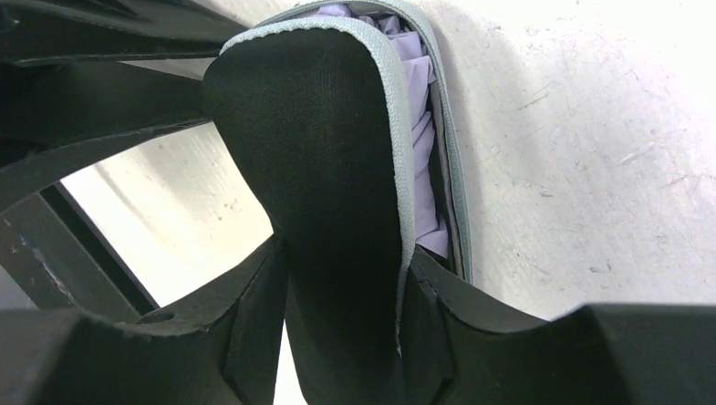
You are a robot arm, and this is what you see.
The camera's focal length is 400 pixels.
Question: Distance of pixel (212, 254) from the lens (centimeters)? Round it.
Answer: 24 centimetres, roughly.

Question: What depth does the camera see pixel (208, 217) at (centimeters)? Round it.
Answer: Roughly 23 centimetres.

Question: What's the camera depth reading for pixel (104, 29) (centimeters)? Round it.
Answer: About 12 centimetres.

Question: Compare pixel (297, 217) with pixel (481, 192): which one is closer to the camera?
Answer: Pixel (297, 217) is closest.

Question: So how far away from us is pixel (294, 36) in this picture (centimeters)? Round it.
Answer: I'd say 10 centimetres.

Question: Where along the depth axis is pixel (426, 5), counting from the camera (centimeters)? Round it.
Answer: 14 centimetres or so.

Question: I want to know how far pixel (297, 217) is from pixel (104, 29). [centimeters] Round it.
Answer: Best guess: 8 centimetres.

